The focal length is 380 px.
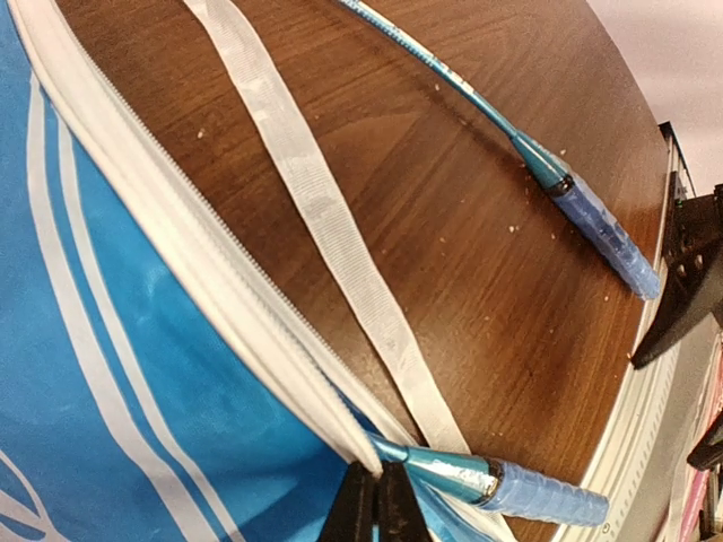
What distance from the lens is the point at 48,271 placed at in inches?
3.45

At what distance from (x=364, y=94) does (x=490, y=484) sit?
18.5 cm

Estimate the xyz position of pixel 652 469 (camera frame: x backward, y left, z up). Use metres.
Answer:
(-0.306, -0.310, -0.206)

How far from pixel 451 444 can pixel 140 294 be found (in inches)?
5.80

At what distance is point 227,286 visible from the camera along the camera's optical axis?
3.80 inches

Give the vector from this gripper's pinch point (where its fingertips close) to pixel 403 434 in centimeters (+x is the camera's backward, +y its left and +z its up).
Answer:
(-5.9, -1.3, -1.1)

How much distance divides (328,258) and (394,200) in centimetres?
4.3

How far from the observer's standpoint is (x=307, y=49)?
0.15 metres

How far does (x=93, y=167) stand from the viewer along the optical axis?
0.304 feet

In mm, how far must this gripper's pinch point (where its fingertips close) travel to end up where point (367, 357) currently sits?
63

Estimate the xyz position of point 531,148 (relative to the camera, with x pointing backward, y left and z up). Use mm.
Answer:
(-203, -95, 80)

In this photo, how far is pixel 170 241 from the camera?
98 mm

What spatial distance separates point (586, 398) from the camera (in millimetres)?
234

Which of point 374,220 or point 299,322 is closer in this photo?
point 299,322

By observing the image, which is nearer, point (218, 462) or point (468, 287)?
point (218, 462)

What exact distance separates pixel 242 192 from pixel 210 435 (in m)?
0.09

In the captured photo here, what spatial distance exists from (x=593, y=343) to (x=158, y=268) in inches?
10.70

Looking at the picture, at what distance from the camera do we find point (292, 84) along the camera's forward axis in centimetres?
14.7

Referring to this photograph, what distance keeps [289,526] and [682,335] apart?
0.608 ft

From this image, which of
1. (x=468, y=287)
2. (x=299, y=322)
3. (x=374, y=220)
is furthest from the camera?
(x=468, y=287)

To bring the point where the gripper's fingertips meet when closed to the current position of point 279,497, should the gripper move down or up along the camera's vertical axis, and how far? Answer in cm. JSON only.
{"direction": "down", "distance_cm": 2.2}

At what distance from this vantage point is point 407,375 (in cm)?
16.0

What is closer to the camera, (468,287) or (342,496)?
(342,496)

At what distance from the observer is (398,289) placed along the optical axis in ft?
0.53

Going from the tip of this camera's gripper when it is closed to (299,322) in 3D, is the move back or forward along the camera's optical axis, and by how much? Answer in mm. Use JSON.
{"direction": "forward", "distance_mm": 44}

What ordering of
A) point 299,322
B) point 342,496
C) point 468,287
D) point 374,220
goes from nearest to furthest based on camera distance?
point 342,496 → point 299,322 → point 374,220 → point 468,287

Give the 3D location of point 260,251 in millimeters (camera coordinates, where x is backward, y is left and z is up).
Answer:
(-134, 40, 11)
